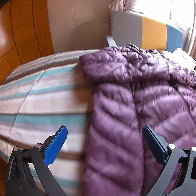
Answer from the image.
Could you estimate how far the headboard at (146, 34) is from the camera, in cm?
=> About 76.1cm
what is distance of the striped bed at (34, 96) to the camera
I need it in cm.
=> About 22.4cm
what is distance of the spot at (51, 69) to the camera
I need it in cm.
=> About 30.9cm
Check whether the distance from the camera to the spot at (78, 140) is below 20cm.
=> Yes
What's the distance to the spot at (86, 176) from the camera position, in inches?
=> About 3.4in
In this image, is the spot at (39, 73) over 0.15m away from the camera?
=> Yes
